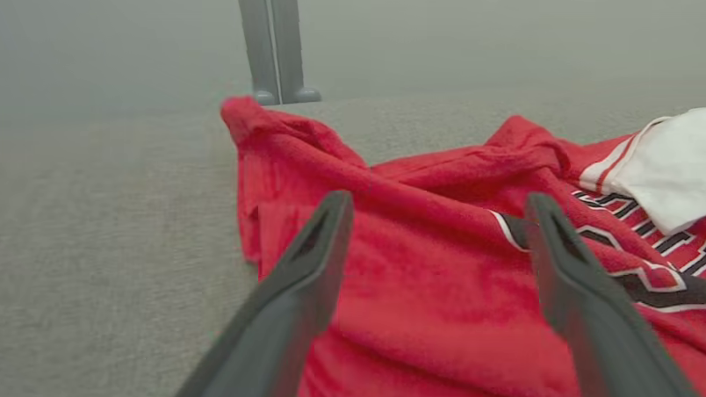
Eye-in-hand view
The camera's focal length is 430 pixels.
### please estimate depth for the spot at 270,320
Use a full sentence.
By my estimate, the spot at 270,320 is 2.9 inches from the camera.

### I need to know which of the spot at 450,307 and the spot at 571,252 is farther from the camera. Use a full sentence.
Seen from the camera, of the spot at 450,307 and the spot at 571,252 the further one is the spot at 450,307.

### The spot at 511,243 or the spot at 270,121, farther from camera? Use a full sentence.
Of the spot at 511,243 and the spot at 270,121, the one farther from the camera is the spot at 270,121.

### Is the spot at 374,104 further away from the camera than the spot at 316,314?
Yes.

